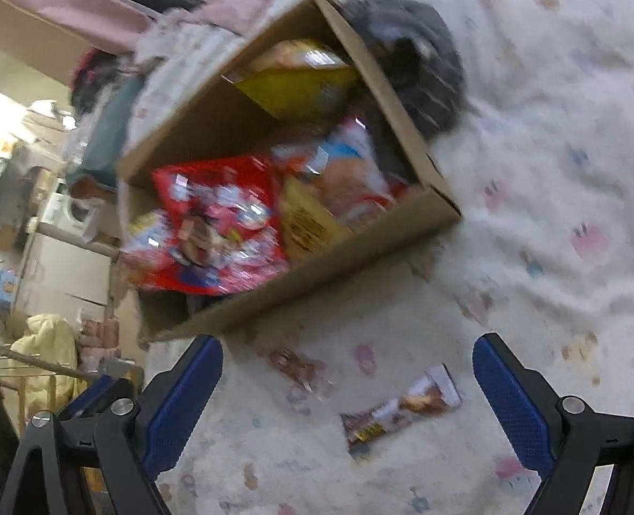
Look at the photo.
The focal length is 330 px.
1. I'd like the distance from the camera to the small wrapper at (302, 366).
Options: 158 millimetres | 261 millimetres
261 millimetres
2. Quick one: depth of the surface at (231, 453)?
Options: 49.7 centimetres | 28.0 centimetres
28.0 centimetres
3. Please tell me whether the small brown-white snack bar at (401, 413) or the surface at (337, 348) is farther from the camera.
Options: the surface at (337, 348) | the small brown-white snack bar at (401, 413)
the surface at (337, 348)
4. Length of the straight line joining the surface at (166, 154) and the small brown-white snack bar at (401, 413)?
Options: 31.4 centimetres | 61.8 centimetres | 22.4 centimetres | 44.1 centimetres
31.4 centimetres
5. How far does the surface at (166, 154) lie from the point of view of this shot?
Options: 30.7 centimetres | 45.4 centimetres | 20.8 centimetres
30.7 centimetres
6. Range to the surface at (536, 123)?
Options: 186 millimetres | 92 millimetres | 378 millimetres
186 millimetres
